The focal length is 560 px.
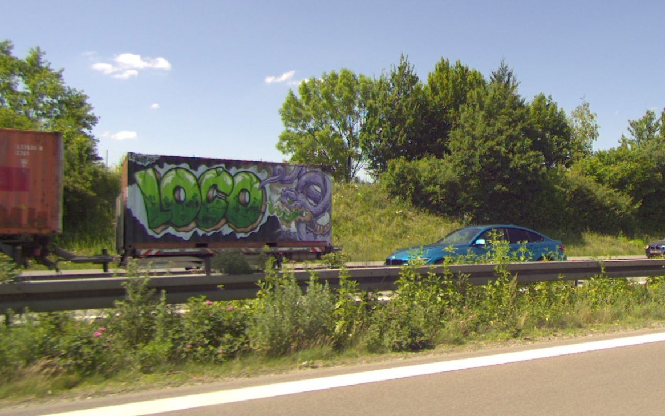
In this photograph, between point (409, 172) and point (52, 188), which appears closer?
point (52, 188)

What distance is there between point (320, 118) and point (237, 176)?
87.9 feet

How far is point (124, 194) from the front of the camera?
16.5 m

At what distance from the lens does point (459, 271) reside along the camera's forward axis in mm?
7835

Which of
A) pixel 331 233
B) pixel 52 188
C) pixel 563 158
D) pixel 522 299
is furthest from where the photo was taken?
pixel 563 158

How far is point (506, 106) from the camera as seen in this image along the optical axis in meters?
37.0

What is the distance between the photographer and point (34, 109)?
1307 inches

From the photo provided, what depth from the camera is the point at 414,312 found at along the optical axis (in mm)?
6805

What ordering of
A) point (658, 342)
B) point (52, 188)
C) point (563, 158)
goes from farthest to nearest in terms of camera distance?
1. point (563, 158)
2. point (52, 188)
3. point (658, 342)

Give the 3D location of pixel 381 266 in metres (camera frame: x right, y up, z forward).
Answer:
(0.66, -0.75, 7.43)

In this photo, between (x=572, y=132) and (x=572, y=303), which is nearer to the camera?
(x=572, y=303)

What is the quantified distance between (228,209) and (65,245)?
4279 mm

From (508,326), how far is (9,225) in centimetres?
1361

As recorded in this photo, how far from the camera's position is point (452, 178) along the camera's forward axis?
3627 centimetres

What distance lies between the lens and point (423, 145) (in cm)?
4241

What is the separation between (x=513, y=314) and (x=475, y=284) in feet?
3.49

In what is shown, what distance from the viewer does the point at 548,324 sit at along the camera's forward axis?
7.22 m

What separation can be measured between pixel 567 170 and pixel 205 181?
29.6 m

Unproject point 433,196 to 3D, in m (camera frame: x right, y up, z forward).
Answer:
(6.60, 0.73, 35.98)

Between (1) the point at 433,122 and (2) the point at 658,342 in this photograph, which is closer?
(2) the point at 658,342

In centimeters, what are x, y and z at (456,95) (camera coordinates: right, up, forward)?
(937, 815, 4147)

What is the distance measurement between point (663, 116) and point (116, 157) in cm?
4412

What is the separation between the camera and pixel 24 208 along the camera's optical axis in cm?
1562
